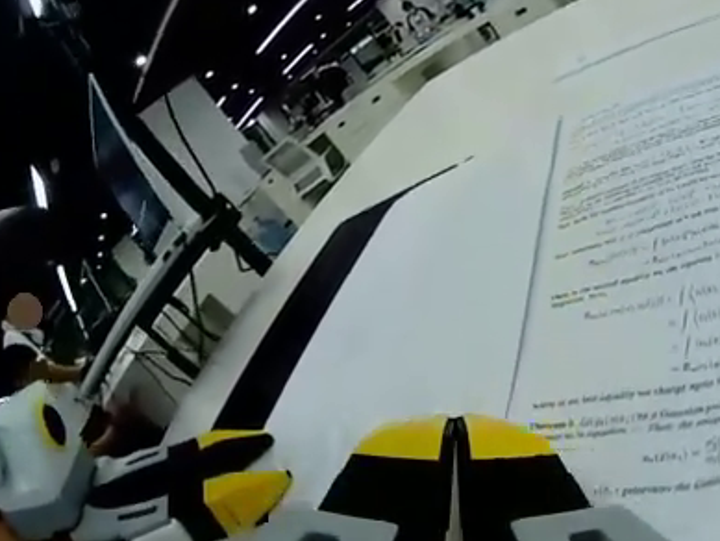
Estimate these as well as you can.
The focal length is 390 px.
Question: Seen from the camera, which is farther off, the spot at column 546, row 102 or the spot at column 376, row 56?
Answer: The spot at column 376, row 56.

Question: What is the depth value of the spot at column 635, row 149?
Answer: Approx. 0.151 meters.

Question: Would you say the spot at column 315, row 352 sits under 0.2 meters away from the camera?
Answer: No.

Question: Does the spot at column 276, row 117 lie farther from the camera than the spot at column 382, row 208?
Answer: Yes.

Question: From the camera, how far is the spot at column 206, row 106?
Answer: Approx. 4.508 meters.

